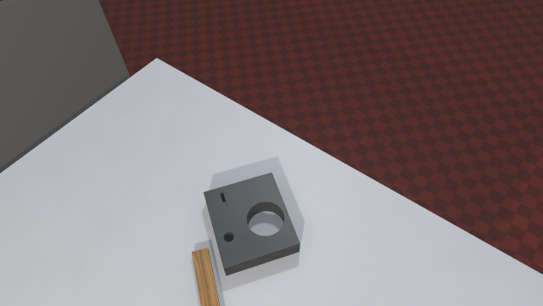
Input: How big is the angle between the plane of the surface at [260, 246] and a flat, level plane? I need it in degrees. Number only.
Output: 0
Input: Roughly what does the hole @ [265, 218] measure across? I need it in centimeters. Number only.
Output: 5
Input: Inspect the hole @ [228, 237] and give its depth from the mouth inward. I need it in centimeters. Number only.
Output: 2
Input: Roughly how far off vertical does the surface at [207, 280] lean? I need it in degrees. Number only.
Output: 90
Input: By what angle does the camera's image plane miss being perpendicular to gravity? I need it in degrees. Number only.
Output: 36
